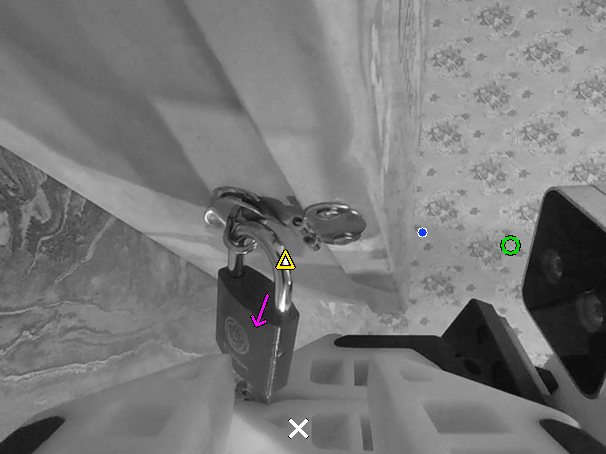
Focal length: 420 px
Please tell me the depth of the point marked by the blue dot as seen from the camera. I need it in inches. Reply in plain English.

Somewhere near 26.0 inches.

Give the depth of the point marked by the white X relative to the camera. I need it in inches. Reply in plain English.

Roughly 4.3 inches from the viewpoint.

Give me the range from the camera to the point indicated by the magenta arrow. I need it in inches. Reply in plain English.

The point indicated by the magenta arrow sits about 4.0 inches away.

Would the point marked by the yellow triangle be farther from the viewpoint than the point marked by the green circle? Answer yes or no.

No.

